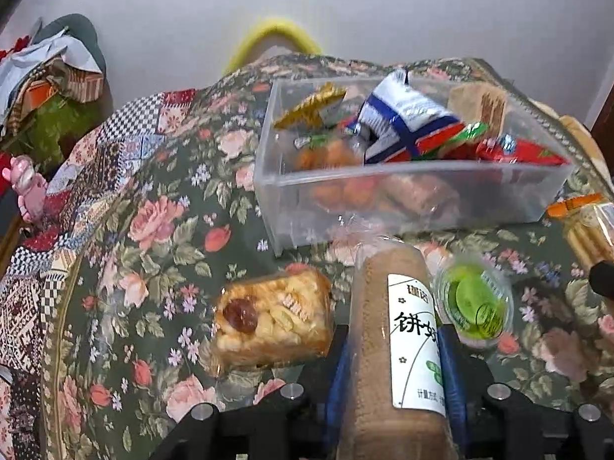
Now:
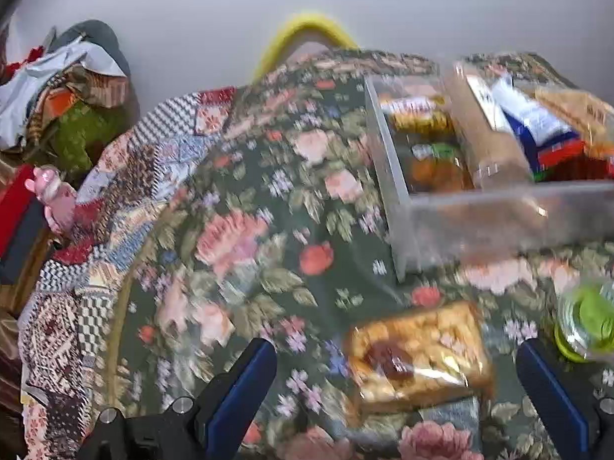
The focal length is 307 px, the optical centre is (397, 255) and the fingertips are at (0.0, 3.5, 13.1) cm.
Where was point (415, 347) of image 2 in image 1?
[261, 306]
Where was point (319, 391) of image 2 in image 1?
[198, 345]
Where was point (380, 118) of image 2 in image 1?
[268, 115]
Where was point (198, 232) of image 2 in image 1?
[132, 215]
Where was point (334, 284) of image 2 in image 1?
[227, 259]
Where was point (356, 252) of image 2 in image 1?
[247, 232]
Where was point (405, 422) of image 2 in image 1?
[261, 379]
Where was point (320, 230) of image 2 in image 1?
[224, 214]
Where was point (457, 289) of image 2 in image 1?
[325, 265]
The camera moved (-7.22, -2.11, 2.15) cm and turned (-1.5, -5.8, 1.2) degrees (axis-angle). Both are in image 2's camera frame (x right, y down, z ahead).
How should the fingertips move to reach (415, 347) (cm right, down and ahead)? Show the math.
Same point in image 1: (261, 306)
Lens distortion: too large to triangulate
Depth ≈ 15.4 cm
Right of the camera ≈ 0.9 cm
Down from the camera ≈ 4.8 cm
Offset = (right, down, depth) − fingertips = (0.9, 4.8, 15.4) − (0.0, 3.5, 13.1) = (0.9, 1.3, 2.3) cm
Would the fingertips close on that exact spot? no
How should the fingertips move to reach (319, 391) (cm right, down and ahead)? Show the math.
Same point in image 1: (198, 345)
Lens distortion: too large to triangulate
Depth ≈ 17.1 cm
Right of the camera ≈ -4.8 cm
Down from the camera ≈ 8.3 cm
Offset = (right, down, depth) − fingertips = (-4.8, 8.3, 17.1) − (0.0, 3.5, 13.1) = (-4.8, 4.8, 4.0) cm
Would the fingertips close on that exact spot? no
